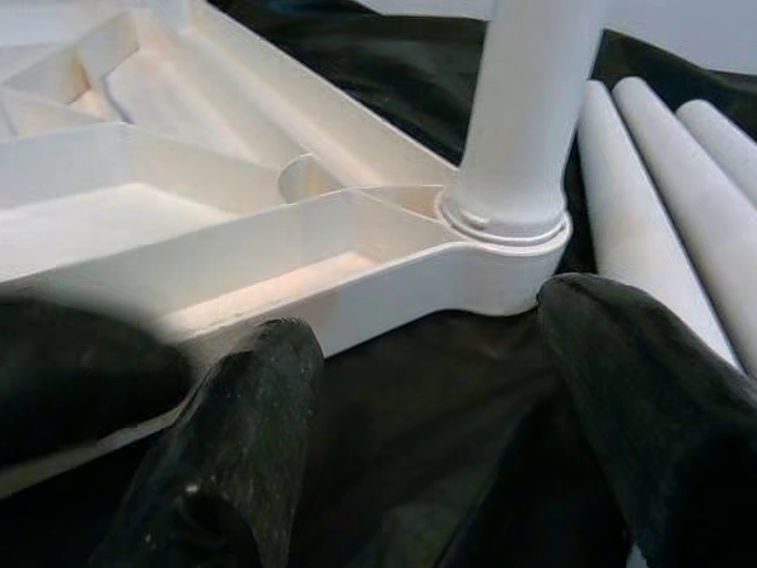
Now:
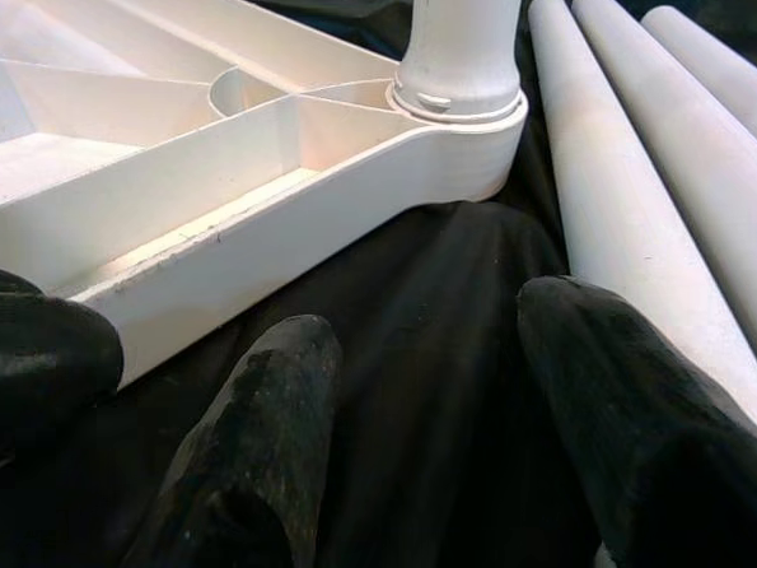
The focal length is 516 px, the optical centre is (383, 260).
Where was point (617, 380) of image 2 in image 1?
on the gripper
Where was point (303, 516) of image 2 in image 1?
on the gripper
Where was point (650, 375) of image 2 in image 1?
on the gripper
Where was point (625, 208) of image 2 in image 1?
hidden
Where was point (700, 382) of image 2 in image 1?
on the gripper
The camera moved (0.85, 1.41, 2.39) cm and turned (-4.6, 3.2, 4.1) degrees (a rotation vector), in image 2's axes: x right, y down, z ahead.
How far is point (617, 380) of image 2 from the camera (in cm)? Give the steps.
Same point in image 1: it moves with the camera, so can't triangulate
Depth ≈ 6.6 cm
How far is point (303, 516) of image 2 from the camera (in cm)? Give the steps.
Same point in image 1: it moves with the camera, so can't triangulate
Depth ≈ 6.6 cm
